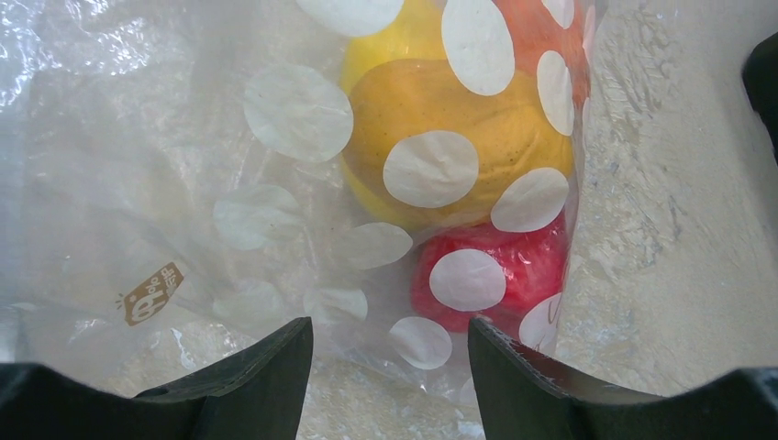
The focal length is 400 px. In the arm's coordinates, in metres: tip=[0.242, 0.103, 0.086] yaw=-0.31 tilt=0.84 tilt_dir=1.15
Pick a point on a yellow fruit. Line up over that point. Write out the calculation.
Yellow fruit: pixel (412, 100)
Spot straight below the gripper: (382, 313)
Error right in the picture ≈ 0.002 m
Error up in the picture ≈ 0.068 m
Picture right, in the arm's axes = (cos(yaw), sin(yaw)) = (cos(-0.31), sin(-0.31)) = (0.952, -0.305)
Picture up, in the arm's axes = (-sin(yaw), cos(yaw)) = (0.305, 0.952)
Move = error right × picture right + error up × picture up = 0.002 × (0.952, -0.305) + 0.068 × (0.305, 0.952) = (0.023, 0.064) m
Goal = tip + move = (0.242, 0.103) + (0.023, 0.064) = (0.265, 0.167) m
Distance to move = √(0.023² + 0.064²) = 0.068 m
Lined up already (within 0.02 m)? 0.068 ≥ 0.02, so no
